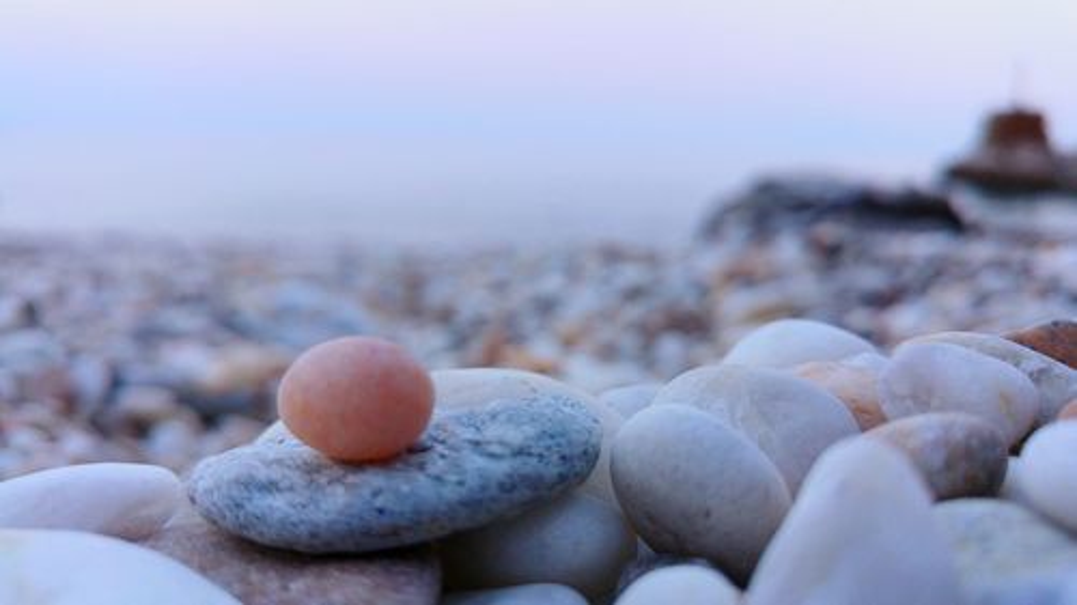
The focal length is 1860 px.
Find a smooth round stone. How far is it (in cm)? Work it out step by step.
Position in the image: (403, 485)
Endpoints: (201, 511), (597, 446)
Span in pixels = sqrt((597 - 201)^2 + (511 - 446)^2) = 401 px
Real span: about 5.5 cm
Distance from the camera = focal length * real span / span in pixels = 1860 * 5.5 / 401 = 25.5 cm
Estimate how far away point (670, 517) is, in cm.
25.6
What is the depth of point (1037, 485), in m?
0.244
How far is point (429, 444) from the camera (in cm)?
26.2
